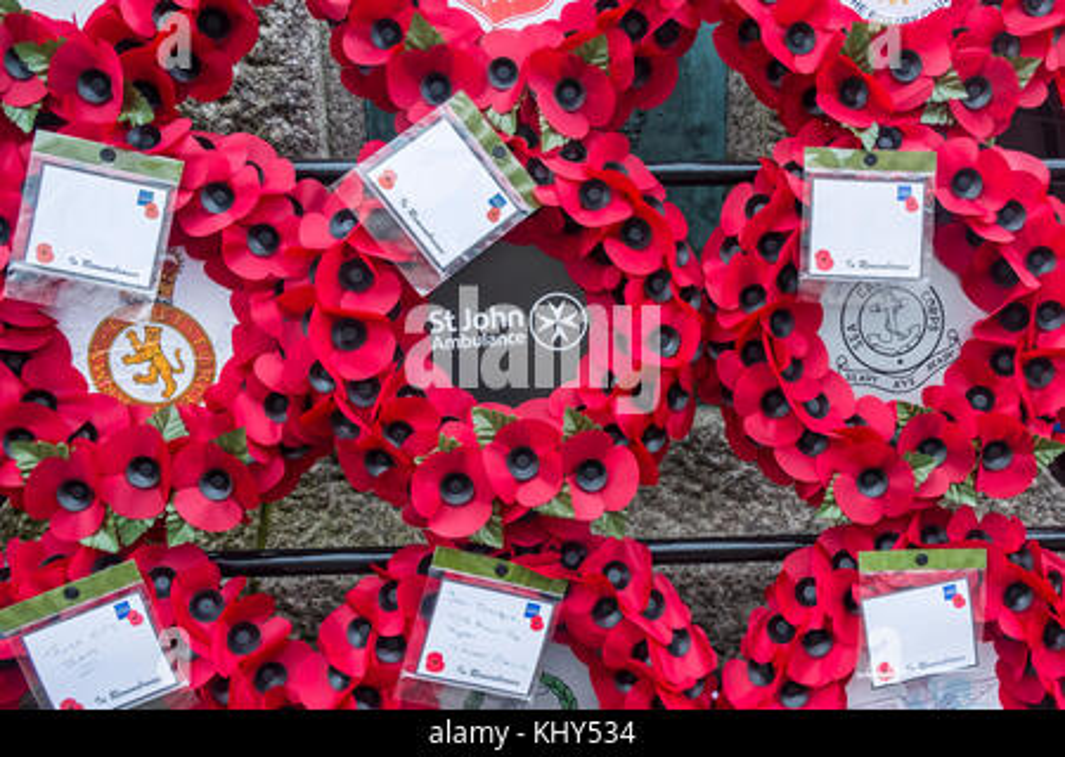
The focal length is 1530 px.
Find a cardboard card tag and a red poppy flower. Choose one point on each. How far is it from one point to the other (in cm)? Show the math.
Cardboard card tag: pixel (102, 658), depth: about 130.3 cm
Red poppy flower: pixel (434, 79), depth: about 132.9 cm
Difference across the image: about 57.4 cm
Depth difference = 132.9 - 130.3 = 2.6 cm
Distance = sqrt(difference across the image^2 + depth difference^2) = sqrt(57.4^2 + 2.6^2) = 57.5 cm
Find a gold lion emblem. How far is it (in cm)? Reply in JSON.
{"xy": [155, 360], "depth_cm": 141.3}
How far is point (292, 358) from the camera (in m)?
1.327
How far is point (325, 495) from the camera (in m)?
1.833
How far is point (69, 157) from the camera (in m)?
1.290
